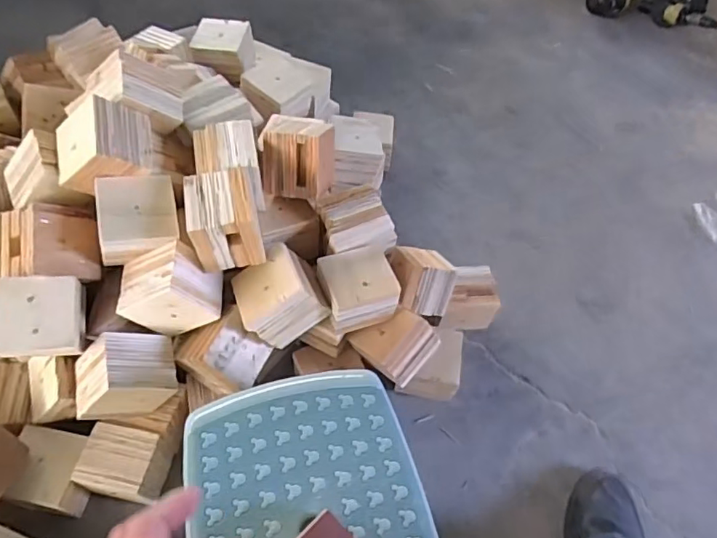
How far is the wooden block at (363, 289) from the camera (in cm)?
76.1
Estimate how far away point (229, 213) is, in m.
0.67
